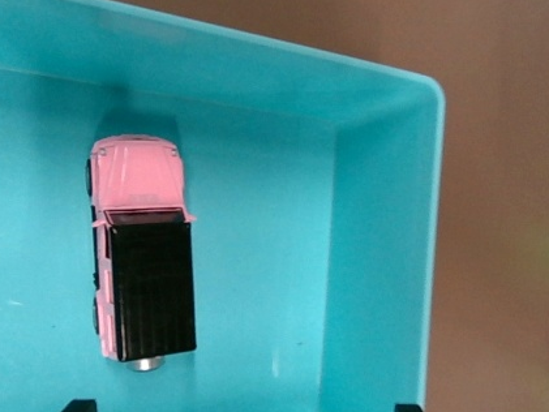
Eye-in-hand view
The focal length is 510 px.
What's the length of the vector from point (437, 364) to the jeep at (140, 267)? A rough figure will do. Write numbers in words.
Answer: twenty-eight centimetres
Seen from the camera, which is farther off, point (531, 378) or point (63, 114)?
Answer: point (531, 378)
